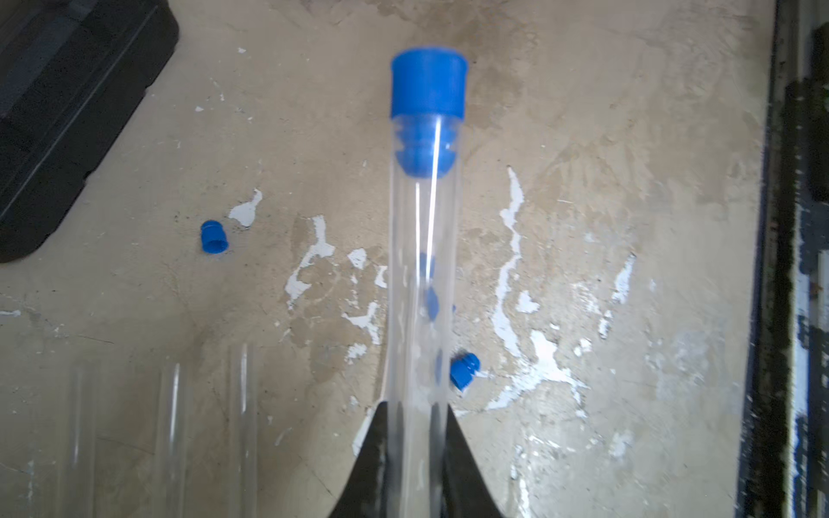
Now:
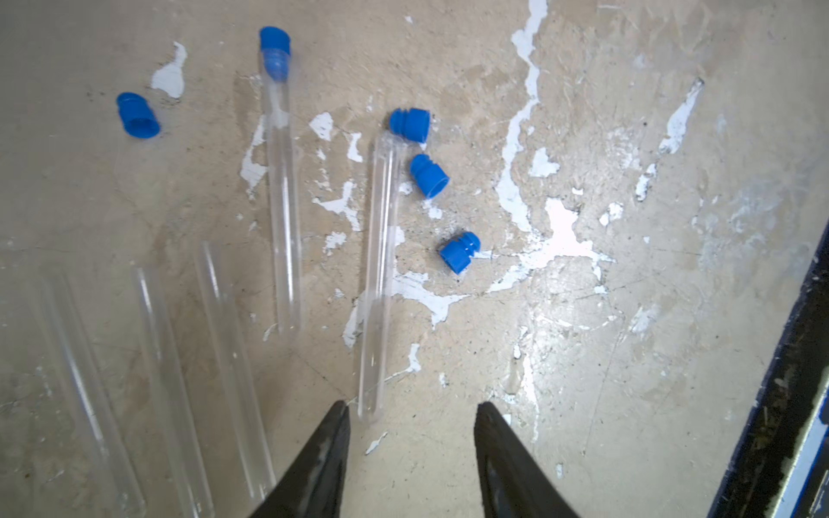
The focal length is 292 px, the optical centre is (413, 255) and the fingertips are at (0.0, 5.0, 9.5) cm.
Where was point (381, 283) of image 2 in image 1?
[402, 396]
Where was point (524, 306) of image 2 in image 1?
[518, 425]
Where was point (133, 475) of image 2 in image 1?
out of view
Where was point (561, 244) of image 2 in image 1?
[546, 370]
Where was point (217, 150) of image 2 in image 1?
[270, 267]
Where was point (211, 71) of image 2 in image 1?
[278, 211]
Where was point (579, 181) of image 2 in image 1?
[555, 319]
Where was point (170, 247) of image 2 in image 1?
[207, 345]
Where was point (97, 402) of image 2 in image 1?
[82, 509]
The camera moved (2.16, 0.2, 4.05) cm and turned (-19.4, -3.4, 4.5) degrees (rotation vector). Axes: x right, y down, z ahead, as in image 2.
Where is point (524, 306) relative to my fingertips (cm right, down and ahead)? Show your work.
In image 1: (518, 425)
Lens distortion: small
Corrected for the turn = (518, 425) rotated by (19.4, 3.4, -4.5) degrees = (533, 305)
Shift in x = 533 - 524 = 9 px, too small to triangulate
Depth ~ 16.7 cm
Right of the camera ~ 6.4 cm
Down from the camera ~ 2.7 cm
Offset = (right, down, depth) - fingertips = (6.4, 2.7, 16.7) - (0.0, 5.0, 9.5) = (6.4, -2.3, 7.2) cm
Is that point where the fingertips would close? no
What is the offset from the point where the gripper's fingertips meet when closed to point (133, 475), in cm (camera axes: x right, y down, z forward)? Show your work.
In image 1: out of view, so can't triangulate
Depth ~ 18.2 cm
Right of the camera ~ -17.6 cm
Down from the camera ~ 13.0 cm
Offset = (right, down, depth) - fingertips = (-17.6, 13.0, 18.2) - (0.0, 5.0, 9.5) = (-17.6, 8.0, 8.7) cm
Is that point where the fingertips would close? no
